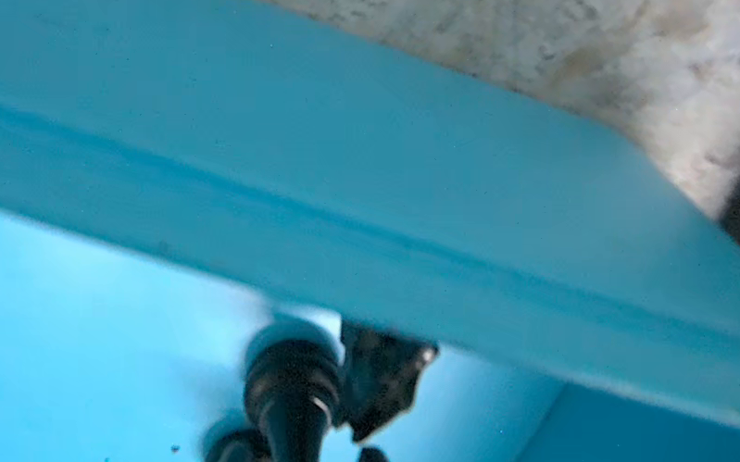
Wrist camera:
what depth is pixel (313, 22) at
I need it in millimetres. -> 94
Say the depth of pixel (578, 278). I need it in millimetres. -> 61
Pixel (171, 457) vs pixel (402, 66): is the first one nearer the camera? Yes or no? -> no
please estimate depth for pixel (639, 57)
I need it in millimetres. -> 106
Give the depth of pixel (532, 93) relative to the camera. I need it in millimetres. -> 107
Find out if pixel (717, 142) is farther than 90 mm from the camera
Yes or no? -> yes
What distance is there between pixel (717, 142) and pixel (639, 57) in millimetres? -> 23
